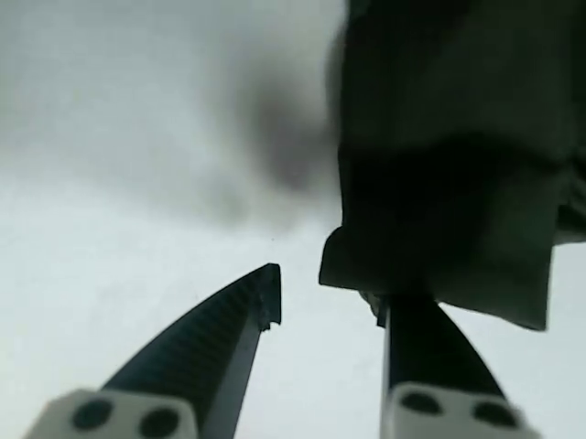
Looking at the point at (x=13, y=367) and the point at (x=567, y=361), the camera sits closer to the point at (x=13, y=367).
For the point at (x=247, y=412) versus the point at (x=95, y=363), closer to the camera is the point at (x=95, y=363).
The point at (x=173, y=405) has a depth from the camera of 7 cm.
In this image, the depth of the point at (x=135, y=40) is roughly 10 cm.
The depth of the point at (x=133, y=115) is 11 cm.
